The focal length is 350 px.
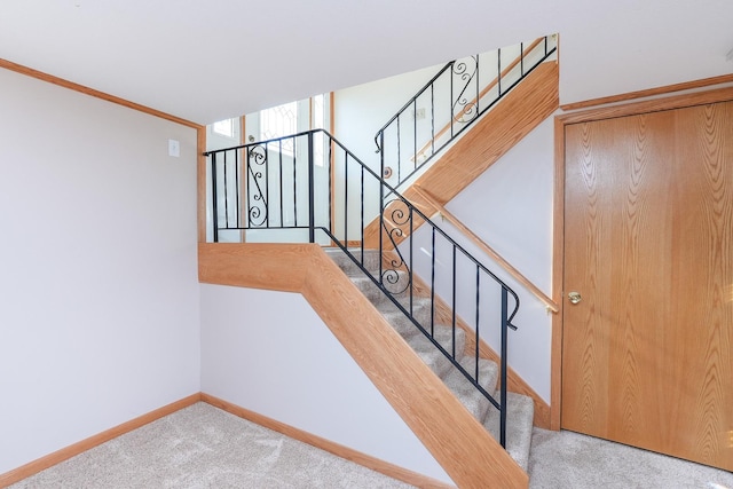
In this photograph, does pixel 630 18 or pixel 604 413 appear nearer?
pixel 630 18

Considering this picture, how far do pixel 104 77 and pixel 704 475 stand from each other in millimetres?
3954

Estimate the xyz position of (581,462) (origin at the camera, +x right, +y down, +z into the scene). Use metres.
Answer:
(1.23, 1.25, 2.00)

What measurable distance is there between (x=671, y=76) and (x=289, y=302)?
2512 millimetres

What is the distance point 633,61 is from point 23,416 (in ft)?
11.9

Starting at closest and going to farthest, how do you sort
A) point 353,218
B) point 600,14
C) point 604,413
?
1. point 600,14
2. point 604,413
3. point 353,218

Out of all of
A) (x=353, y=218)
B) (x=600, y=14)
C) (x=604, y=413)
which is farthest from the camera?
(x=353, y=218)

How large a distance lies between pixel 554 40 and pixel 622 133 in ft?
3.96

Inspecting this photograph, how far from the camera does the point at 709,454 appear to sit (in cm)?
195

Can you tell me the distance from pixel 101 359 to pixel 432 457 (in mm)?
2080

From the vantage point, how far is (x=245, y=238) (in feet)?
11.0

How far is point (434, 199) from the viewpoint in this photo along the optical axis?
270 cm

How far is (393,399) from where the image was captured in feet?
6.08

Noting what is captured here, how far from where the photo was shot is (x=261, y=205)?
3.46 meters

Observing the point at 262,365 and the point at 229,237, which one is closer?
the point at 262,365

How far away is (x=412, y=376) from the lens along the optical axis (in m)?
1.80

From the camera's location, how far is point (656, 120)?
2064 mm

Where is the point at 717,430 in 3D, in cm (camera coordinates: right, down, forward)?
(196, 103, 193)

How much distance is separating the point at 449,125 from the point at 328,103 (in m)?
1.67

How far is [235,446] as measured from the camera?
85.0 inches

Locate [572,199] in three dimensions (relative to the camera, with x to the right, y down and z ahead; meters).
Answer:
(1.36, -0.30, 2.29)

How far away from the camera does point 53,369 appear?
6.48 ft

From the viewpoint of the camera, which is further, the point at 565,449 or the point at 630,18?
the point at 565,449
